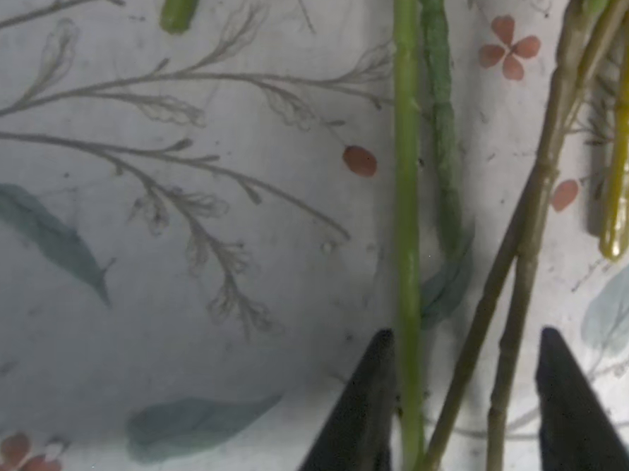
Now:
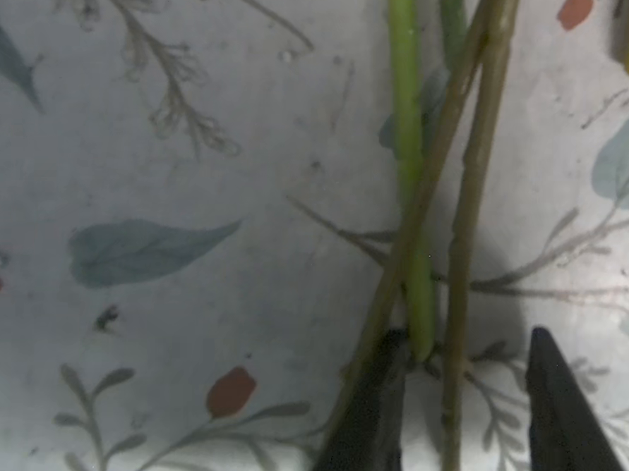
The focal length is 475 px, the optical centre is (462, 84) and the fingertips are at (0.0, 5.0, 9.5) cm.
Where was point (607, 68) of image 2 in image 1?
[590, 241]
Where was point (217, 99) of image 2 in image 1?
[266, 286]
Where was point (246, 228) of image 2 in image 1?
[287, 398]
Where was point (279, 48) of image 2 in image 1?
[321, 240]
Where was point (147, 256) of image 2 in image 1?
[198, 431]
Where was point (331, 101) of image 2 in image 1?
[364, 282]
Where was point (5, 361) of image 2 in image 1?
out of view
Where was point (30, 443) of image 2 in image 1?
out of view
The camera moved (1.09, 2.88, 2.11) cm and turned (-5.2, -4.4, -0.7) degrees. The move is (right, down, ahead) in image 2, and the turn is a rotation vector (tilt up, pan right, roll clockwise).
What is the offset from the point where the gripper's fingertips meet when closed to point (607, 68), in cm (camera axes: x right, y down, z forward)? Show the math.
Same point in image 1: (590, 241)
Lens distortion: small, but non-square pixels can throw off triangulation
Depth ≈ 9.6 cm
Right of the camera = (x − centre x) × depth / focal length = (607 − 462) × 9.6 / 475 = 2.9 cm
Down from the camera = (y − centre y) × depth / focal length = (68 − 84) × 9.6 / 475 = -0.3 cm
From the fingertips = (right, down, depth) − fingertips = (2.9, -0.3, 9.6) − (0.0, 5.0, 9.5) = (2.9, -5.3, 0.1) cm
Between the fingers? no
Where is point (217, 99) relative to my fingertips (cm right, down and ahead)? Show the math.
Same point in image 1: (266, 286)
Lens distortion: small, but non-square pixels can throw off triangulation
Depth ≈ 8.9 cm
Right of the camera = (x − centre x) × depth / focal length = (217 − 462) × 8.9 / 475 = -4.6 cm
Down from the camera = (y − centre y) × depth / focal length = (99 − 84) × 8.9 / 475 = 0.3 cm
From the fingertips = (right, down, depth) − fingertips = (-4.6, 0.3, 8.9) − (0.0, 5.0, 9.5) = (-4.6, -4.7, -0.6) cm
Between the fingers? no
